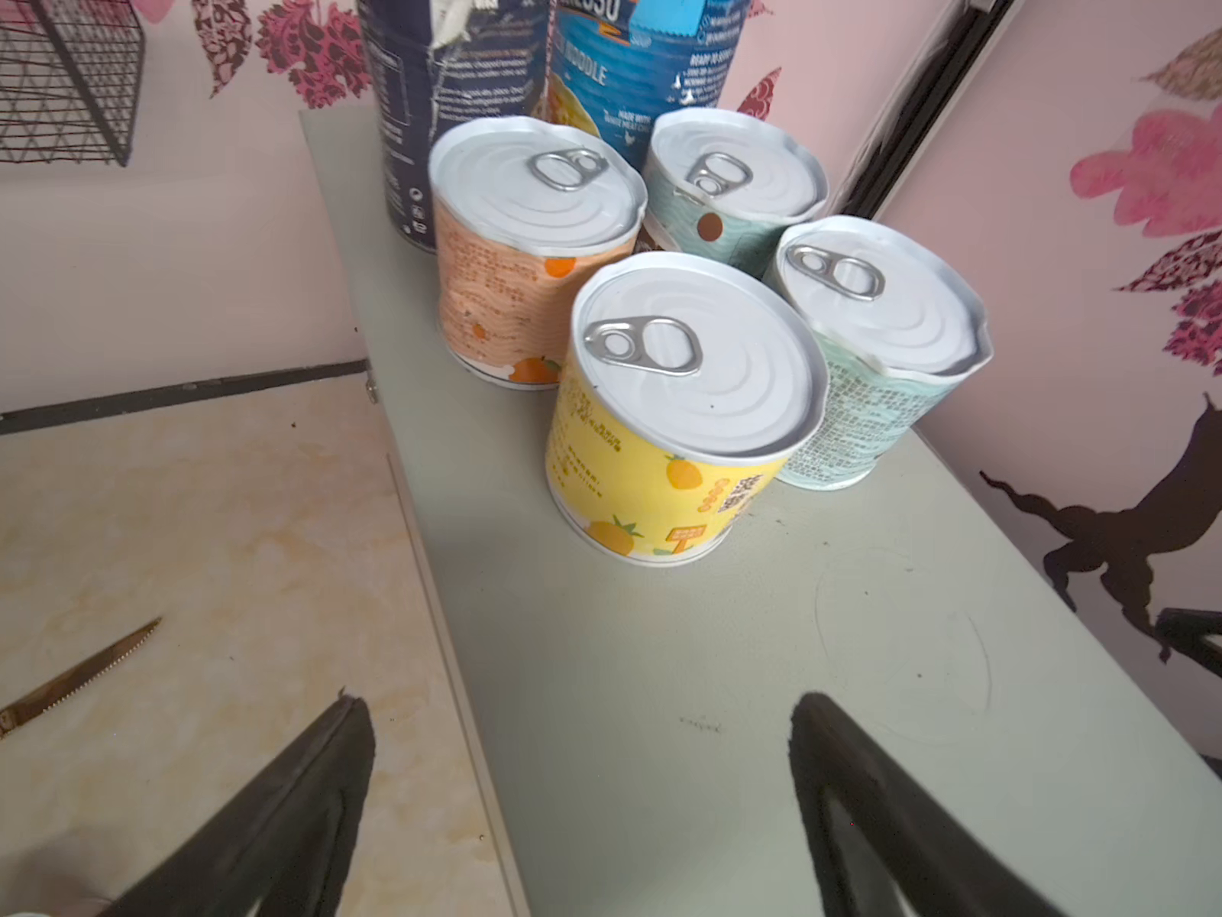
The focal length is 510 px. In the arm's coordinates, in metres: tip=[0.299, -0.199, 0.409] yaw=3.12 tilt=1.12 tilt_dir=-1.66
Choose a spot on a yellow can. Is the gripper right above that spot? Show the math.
Yellow can: at (683, 413)
Where the gripper would land: (544, 768)
Error right in the picture ≈ 0.029 m
Error up in the picture ≈ 0.068 m
Picture right, in the arm's axes = (cos(yaw), sin(yaw)) = (cos(3.12), sin(3.12)) = (-1.000, 0.022)
Picture up, in the arm's axes = (-sin(yaw), cos(yaw)) = (-0.022, -1.000)
Move = error right * picture right + error up * picture up = 0.029 * (-1.000, 0.022) + 0.068 * (-0.022, -1.000) = (-0.030, -0.067) m
Goal = tip + move = (0.299, -0.199) + (-0.030, -0.067) = (0.269, -0.266) m
Length of the move = sqrt((-0.030)^2 + (-0.067)^2) = 0.073 m
Lined up (within 0.02 m)? 0.073 >= 0.02, so no
